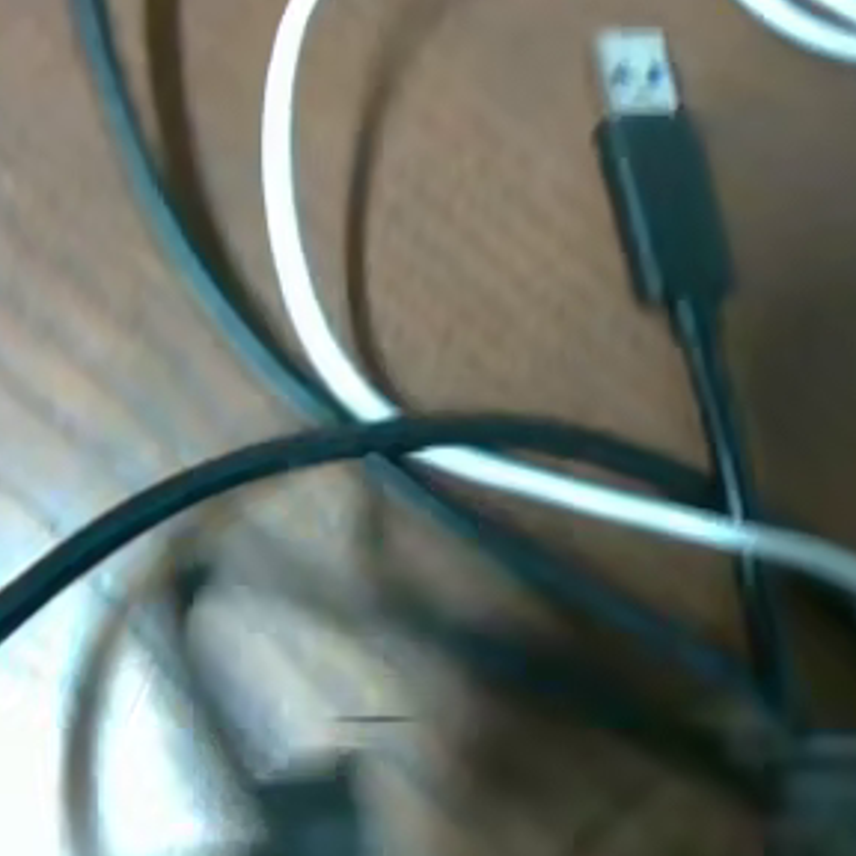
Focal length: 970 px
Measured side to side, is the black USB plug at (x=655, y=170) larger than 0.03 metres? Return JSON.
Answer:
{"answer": false}
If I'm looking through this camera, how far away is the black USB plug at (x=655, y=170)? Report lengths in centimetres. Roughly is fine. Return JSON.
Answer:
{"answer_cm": 15}
